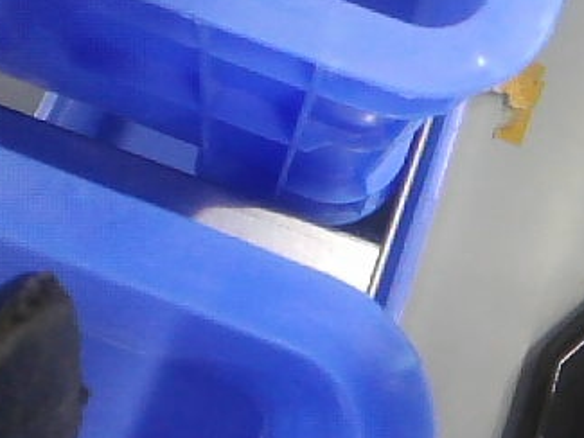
In this image, the depth of the spot at pixel (547,192) is roughly 1.164 m.
The depth at the spot at pixel (176,243) is 0.163 m.
The spot at pixel (516,237) is at a depth of 1.152 m.
